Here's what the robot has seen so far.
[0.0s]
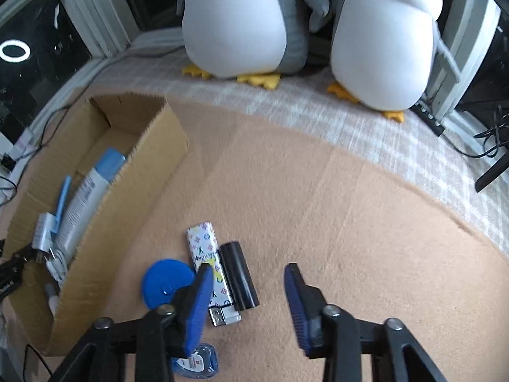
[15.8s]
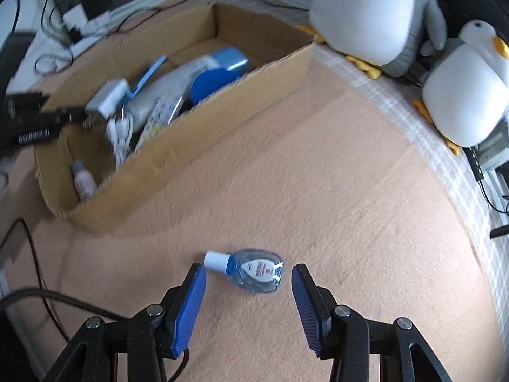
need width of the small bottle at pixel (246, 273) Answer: Something like 2.6 cm.
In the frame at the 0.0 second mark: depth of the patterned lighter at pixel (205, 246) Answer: The depth is 16.7 cm.
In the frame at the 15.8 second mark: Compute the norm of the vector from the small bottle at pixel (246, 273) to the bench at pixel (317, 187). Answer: Roughly 9.3 cm in a straight line.
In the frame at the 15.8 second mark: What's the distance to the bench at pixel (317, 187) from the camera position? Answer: Close to 17.8 cm.
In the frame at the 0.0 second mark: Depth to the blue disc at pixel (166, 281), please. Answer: 15.8 cm or so.
